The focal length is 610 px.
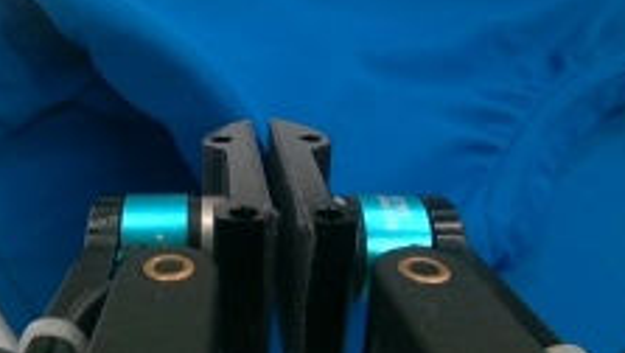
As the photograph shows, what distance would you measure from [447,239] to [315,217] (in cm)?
2.0

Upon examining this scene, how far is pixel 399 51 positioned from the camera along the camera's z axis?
0.230 m

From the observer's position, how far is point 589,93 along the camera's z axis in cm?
28.7

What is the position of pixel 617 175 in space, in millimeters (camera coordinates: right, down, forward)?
(126, -1, 281)

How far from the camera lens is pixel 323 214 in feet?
0.278

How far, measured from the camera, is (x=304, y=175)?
3.64 inches

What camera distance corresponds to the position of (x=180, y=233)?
8.5 cm

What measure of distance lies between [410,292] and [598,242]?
0.206 meters

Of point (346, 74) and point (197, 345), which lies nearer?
point (197, 345)

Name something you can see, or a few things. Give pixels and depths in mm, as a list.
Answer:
- raised blue cloth (396,1): 238 mm

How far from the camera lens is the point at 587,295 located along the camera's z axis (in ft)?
0.778

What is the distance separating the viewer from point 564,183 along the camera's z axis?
0.861 ft

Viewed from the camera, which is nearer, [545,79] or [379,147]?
[379,147]

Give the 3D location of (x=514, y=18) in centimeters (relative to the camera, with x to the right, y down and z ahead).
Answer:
(8.1, -6.6, 26.7)

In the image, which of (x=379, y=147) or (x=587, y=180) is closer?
(x=379, y=147)

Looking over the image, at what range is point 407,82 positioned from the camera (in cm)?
22.8

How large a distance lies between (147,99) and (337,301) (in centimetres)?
7.4

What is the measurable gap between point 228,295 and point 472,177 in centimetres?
15.6
